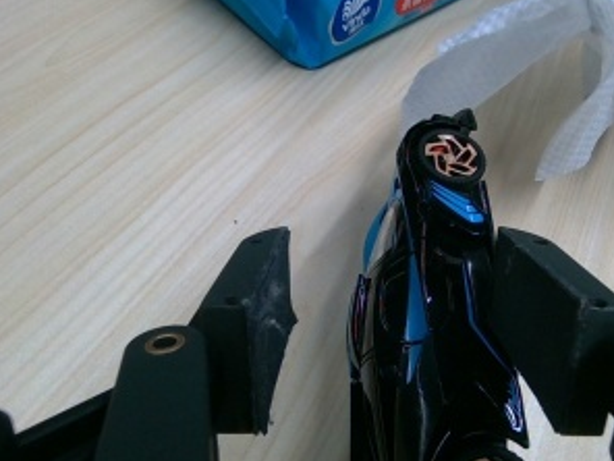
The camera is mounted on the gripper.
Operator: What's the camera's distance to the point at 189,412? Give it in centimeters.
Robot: Somewhere near 5.5cm.
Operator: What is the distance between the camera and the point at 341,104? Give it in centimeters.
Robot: Somewhere near 23.7cm.
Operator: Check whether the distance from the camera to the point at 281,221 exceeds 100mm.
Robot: Yes
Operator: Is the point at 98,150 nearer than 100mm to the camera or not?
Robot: No
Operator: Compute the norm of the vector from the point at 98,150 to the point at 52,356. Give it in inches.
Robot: Roughly 3.7in.
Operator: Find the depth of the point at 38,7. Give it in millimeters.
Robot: 273mm.
